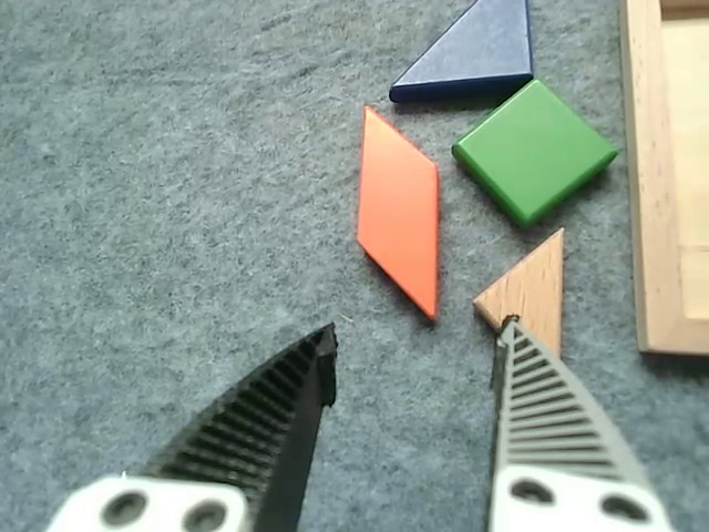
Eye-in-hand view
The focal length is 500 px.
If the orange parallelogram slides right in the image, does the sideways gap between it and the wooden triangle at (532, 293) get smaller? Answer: yes
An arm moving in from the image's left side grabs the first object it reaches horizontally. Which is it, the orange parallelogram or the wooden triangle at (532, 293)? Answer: the orange parallelogram
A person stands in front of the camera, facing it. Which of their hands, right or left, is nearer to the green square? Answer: left
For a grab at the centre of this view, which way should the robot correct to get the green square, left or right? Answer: right
